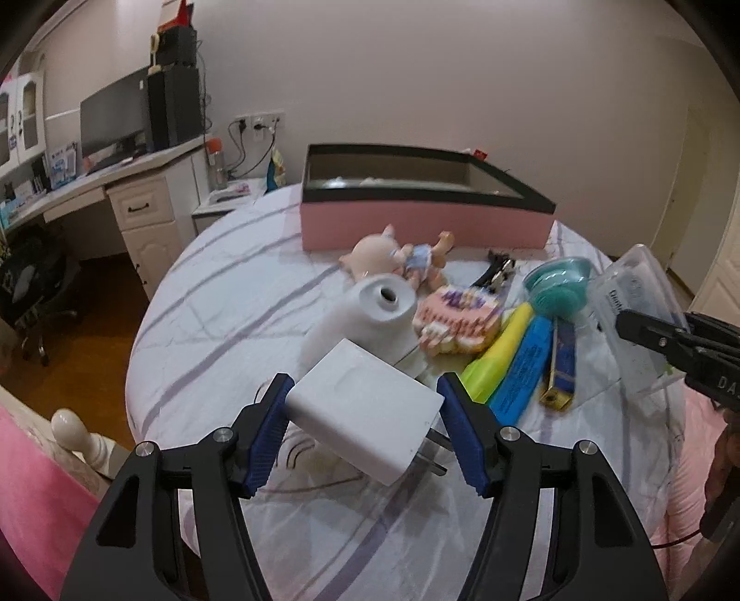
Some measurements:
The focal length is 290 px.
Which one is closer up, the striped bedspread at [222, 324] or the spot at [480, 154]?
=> the striped bedspread at [222, 324]
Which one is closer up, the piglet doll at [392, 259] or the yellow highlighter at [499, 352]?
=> the yellow highlighter
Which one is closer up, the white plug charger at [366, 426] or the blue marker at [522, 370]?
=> the white plug charger
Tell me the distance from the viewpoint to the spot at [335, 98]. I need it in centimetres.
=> 108.4 centimetres
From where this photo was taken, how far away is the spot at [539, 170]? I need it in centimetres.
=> 138.7 centimetres
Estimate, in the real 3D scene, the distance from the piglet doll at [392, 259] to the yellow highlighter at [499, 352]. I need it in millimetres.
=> 96 millimetres
